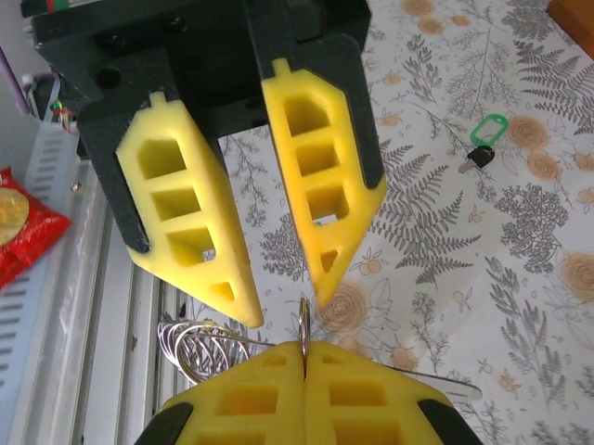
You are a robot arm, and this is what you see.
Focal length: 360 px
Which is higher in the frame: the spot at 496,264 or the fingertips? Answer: The spot at 496,264.
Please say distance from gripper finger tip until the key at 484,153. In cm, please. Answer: 30.7 cm.
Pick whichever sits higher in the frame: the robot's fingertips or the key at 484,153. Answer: The key at 484,153.
